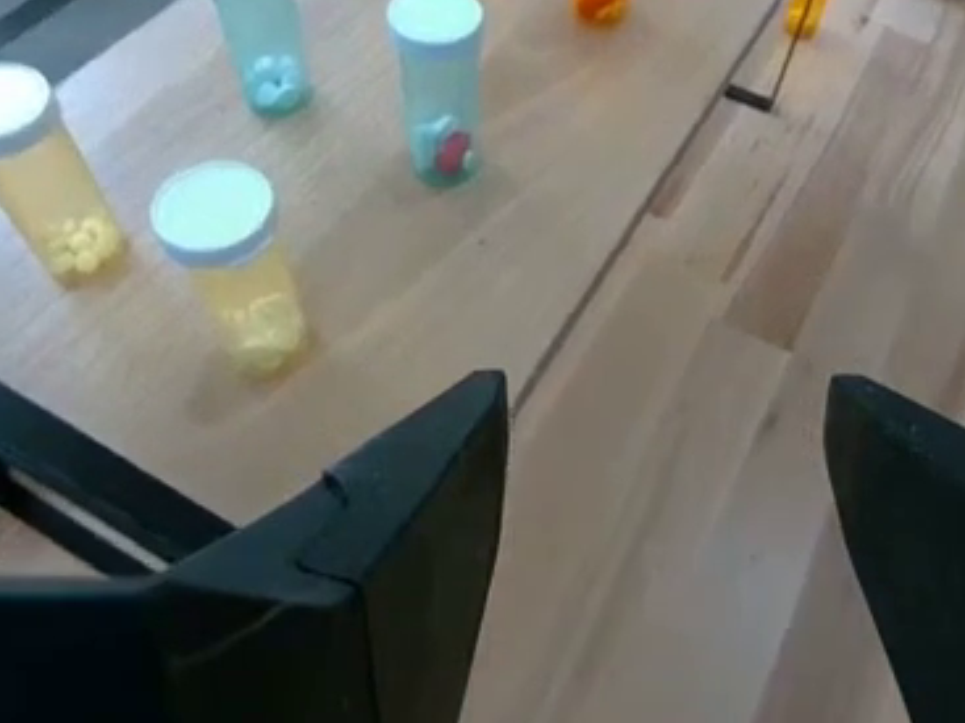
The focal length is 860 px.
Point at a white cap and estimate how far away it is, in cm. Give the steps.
Location: (211, 209)
Endpoints: (151, 214), (274, 214)
Size in pixels = 274 − 151 = 123 px
Real size ≈ 2.7 cm
Depth = focal length × real size / size in pixels = 860 × 2.7 / 123 = 18.9 cm
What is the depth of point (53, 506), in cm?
34.6
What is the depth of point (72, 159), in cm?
22.2
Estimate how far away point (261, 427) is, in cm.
22.7
